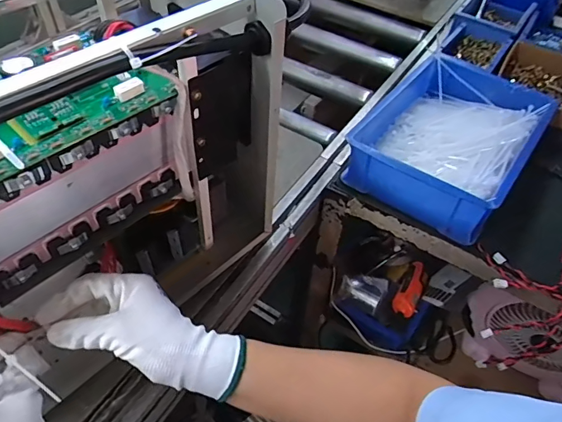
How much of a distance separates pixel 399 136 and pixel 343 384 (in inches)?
16.35

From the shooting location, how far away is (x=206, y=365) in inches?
13.67

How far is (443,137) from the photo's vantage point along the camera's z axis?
64.9 centimetres

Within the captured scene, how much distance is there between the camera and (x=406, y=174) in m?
0.55

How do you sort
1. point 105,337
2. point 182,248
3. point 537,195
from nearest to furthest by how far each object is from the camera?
point 105,337 < point 182,248 < point 537,195

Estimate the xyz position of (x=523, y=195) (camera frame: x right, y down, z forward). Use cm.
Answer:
(40.7, -2.6, 73.1)

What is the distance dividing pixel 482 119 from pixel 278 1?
18.26 inches

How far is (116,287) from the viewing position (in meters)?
0.36

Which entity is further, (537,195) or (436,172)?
(537,195)

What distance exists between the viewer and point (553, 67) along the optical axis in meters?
0.86

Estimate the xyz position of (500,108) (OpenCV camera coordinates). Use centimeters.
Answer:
(35.3, -16.6, 70.1)

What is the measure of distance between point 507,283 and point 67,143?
0.51 metres

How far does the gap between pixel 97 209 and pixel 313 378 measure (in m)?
0.24

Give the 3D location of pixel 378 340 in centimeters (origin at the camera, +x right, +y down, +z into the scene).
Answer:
(19.4, 25.7, 86.6)

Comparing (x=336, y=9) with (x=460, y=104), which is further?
(x=336, y=9)

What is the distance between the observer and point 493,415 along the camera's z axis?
0.31m

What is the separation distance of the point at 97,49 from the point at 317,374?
0.983 feet

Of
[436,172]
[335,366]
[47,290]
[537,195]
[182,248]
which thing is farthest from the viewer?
[537,195]

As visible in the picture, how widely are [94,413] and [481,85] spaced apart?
0.71 m

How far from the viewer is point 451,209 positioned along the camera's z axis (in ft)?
1.81

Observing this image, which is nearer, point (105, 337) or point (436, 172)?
point (105, 337)

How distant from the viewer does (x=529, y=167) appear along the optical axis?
0.71m

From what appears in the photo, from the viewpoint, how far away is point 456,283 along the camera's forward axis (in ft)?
2.83
